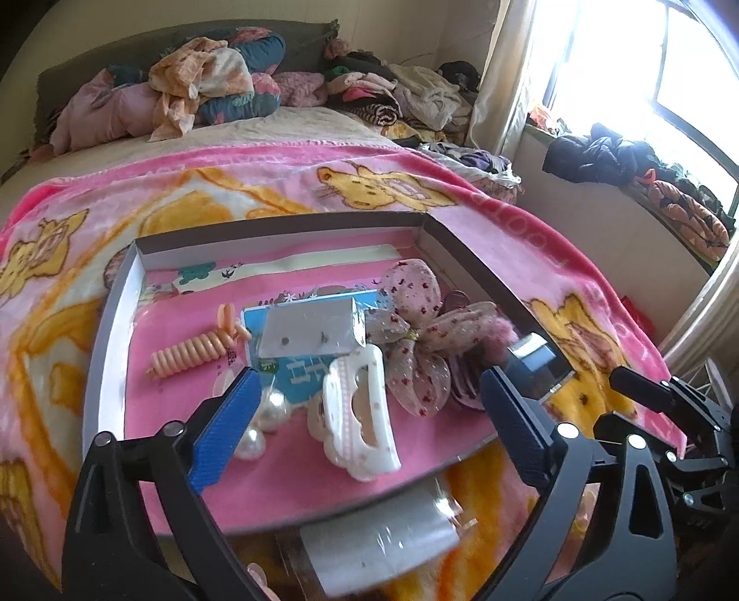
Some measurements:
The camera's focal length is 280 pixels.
Locate the spotted bow with one point.
Answer: (411,342)
What's the depth of pixel (420,225) in this frame? Roughly is fine. Write numbers in words.
Answer: Twelve inches.
